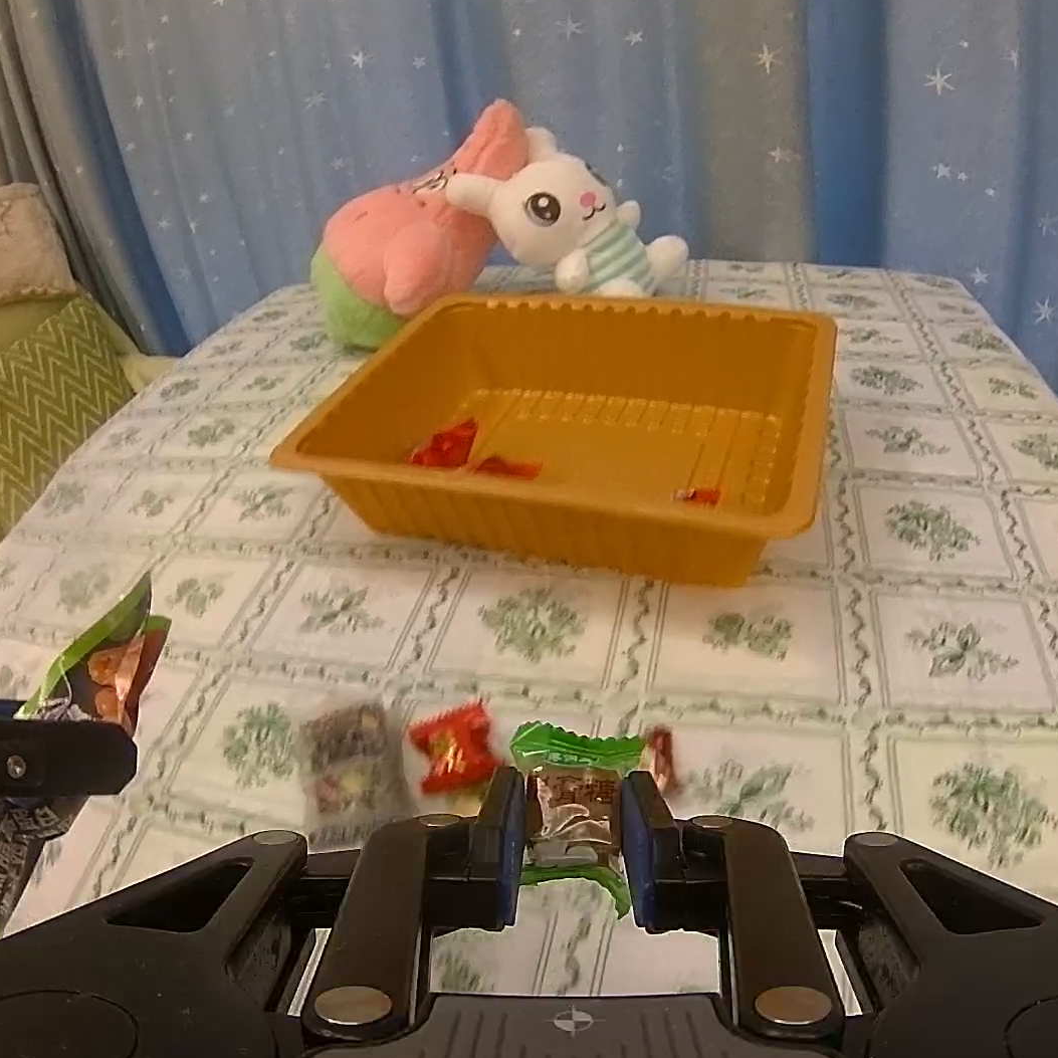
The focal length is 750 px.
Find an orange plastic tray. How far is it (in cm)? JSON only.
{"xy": [637, 401], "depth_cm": 47.9}
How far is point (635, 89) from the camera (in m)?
0.711
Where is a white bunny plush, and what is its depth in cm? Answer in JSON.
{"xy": [554, 215], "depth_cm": 53.3}
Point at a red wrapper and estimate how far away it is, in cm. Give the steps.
Pixel: (453, 741)
Edges: (424, 754), (488, 740)
Size in the image = √((488 - 424)² + (754 - 740)²) = 66 px
Actual size ≈ 2.5 cm
Distance from the camera = focal length · actual size / size in the image = 750 · 2.5 / 66 = 28.4 cm
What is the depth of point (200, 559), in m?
0.417
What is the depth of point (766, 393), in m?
0.445
